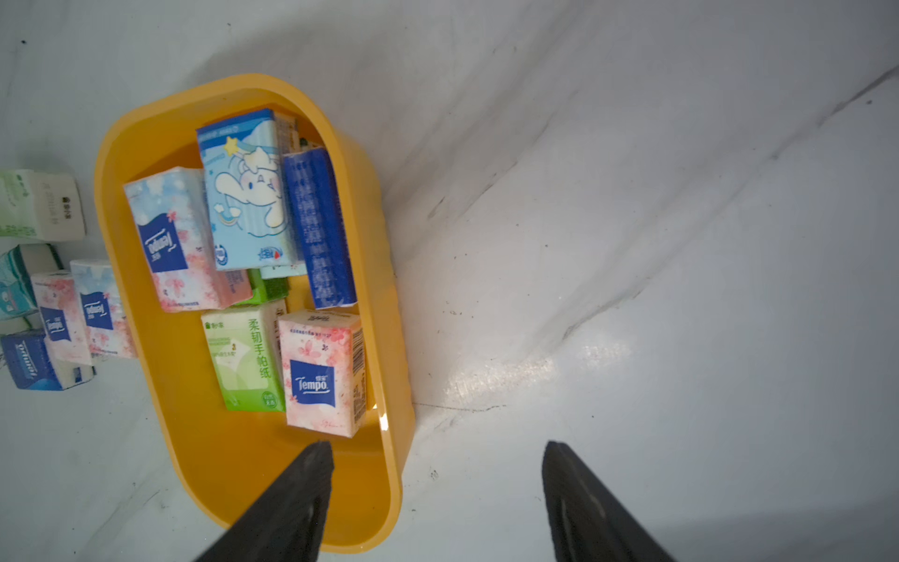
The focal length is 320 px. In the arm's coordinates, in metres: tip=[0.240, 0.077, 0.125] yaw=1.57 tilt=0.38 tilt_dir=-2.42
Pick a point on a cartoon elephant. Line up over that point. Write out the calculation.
Cartoon elephant: at (257, 190)
Spot straight below the gripper: (484, 332)
Error right in the image ~ -0.108 m
Error up in the image ~ 0.079 m
Image right, in the arm's axes = (cos(yaw), sin(yaw)) = (cos(1.57), sin(1.57)) = (0.001, 1.000)
Image up, in the arm's axes = (-sin(yaw), cos(yaw)) = (-1.000, 0.001)
Move = error right * image right + error up * image up = -0.108 * (0.001, 1.000) + 0.079 * (-1.000, 0.001) = (-0.079, -0.108) m
Goal = tip + move = (0.240, 0.077) + (-0.079, -0.108) = (0.161, -0.031) m
Distance to move = sqrt((-0.079)**2 + (-0.108)**2) = 0.134 m
Lined up to begin with (within 0.02 m)? 0.134 >= 0.02, so no
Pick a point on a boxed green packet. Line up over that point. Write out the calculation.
Boxed green packet: at (241, 330)
Spot straight below the gripper: (484, 332)
Error right in the image ~ -0.160 m
Error up in the image ~ -0.004 m
Image right, in the arm's axes = (cos(yaw), sin(yaw)) = (cos(1.57), sin(1.57)) = (0.001, 1.000)
Image up, in the arm's axes = (-sin(yaw), cos(yaw)) = (-1.000, 0.001)
Move = error right * image right + error up * image up = -0.160 * (0.001, 1.000) + (-0.004) * (-1.000, 0.001) = (0.004, -0.160) m
Goal = tip + move = (0.240, 0.077) + (0.004, -0.160) = (0.244, -0.083) m
Distance to move = sqrt(0.004**2 + (-0.160)**2) = 0.160 m
Lined up to begin with (within 0.02 m)? 0.160 >= 0.02, so no
